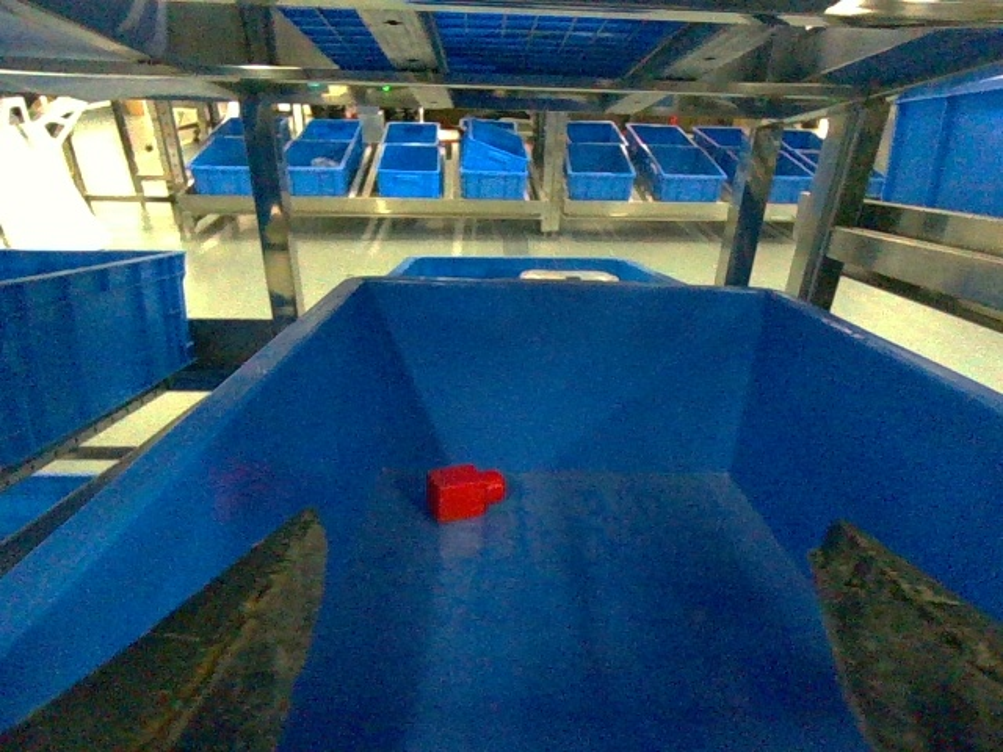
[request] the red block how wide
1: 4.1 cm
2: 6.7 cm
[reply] 1
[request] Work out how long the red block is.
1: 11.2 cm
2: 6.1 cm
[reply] 2
